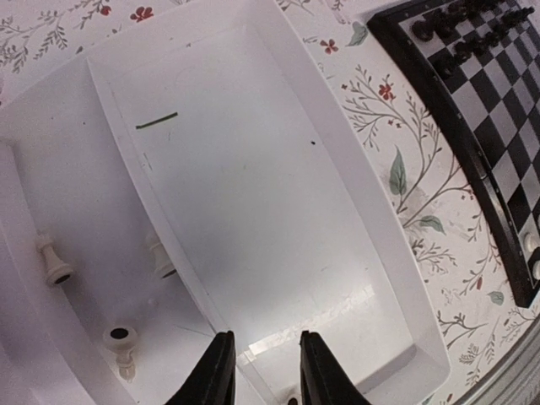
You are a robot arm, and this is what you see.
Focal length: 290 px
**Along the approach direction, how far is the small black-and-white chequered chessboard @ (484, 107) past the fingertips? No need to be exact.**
127 mm

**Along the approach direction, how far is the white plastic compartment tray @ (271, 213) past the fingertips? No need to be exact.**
76 mm

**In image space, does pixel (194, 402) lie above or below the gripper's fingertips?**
below

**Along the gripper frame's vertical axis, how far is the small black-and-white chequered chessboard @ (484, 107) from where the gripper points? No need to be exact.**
up by 77 mm

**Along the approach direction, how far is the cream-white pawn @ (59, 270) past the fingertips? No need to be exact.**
34 mm

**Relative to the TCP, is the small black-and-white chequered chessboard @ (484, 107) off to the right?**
yep

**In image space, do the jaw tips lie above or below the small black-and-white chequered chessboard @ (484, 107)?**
below

